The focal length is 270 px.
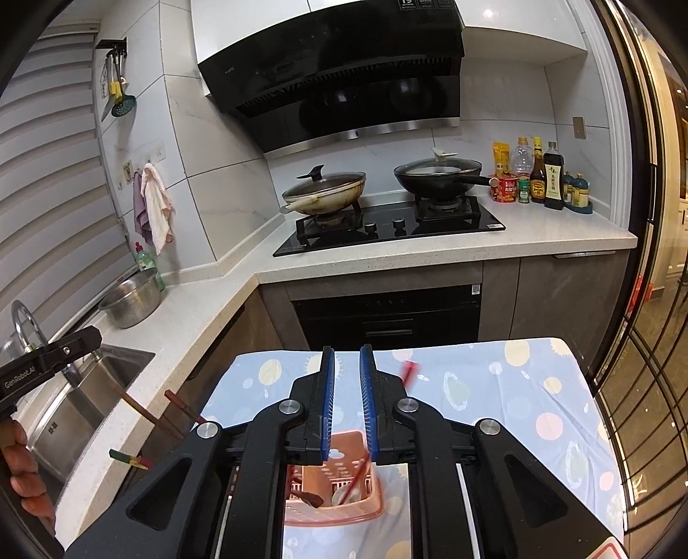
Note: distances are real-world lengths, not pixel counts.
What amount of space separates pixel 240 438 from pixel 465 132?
50.09 inches

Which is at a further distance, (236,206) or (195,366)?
(236,206)

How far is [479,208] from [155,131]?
117.0 centimetres

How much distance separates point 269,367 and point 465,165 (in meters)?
0.82

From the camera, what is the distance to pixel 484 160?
98.5 cm

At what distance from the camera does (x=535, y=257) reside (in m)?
0.61

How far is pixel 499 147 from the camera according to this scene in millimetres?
907

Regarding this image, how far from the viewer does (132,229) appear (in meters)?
0.81

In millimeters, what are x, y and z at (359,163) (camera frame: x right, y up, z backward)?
(63, 568, -1115)

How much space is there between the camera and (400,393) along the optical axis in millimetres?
83

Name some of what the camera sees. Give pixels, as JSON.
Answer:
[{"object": "red chopstick", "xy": [406, 372]}]

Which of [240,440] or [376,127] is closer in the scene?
[240,440]

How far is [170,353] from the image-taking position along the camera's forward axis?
50.7 cm

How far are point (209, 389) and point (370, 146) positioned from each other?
43.51 inches

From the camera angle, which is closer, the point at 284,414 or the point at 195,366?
the point at 284,414

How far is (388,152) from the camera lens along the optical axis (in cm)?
106.2

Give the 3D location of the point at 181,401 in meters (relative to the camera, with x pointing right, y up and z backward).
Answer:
(-0.148, -0.101, -0.192)

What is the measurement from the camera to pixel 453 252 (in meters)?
0.65
